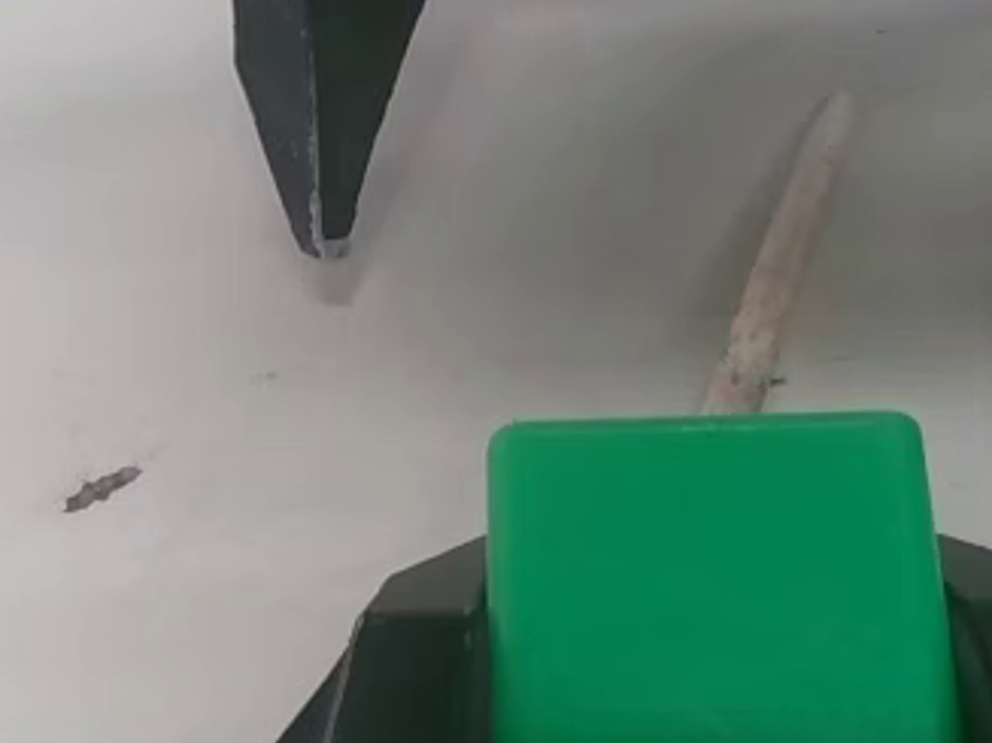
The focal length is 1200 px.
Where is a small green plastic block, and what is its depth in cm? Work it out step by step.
Location: (723, 680)
Opposite edges: (493, 654), (948, 641)
Size in pixels = √((948 - 493)² + (654 - 641)²) = 455 px
Real size ≈ 2.7 cm
Depth = focal length · real size / size in pixels = 1200 · 2.7 / 455 = 7.1 cm
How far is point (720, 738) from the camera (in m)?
0.069
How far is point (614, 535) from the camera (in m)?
0.075
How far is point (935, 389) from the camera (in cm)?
10.7
